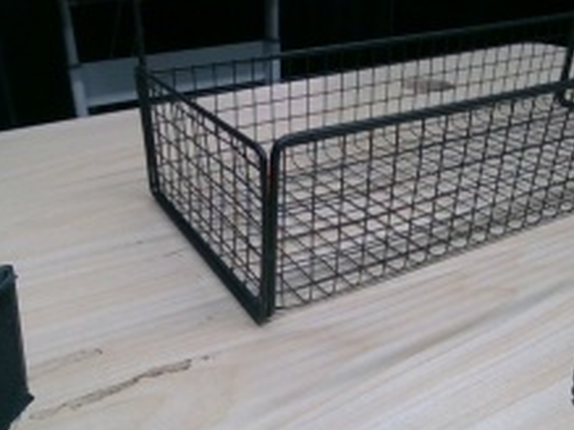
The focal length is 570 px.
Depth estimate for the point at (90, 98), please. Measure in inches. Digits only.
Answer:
58.8
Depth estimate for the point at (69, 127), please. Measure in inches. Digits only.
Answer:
18.7
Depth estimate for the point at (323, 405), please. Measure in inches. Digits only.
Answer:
7.8
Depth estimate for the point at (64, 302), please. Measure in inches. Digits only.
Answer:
9.9
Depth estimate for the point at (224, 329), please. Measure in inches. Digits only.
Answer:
9.3
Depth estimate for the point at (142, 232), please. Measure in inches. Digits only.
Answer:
12.2
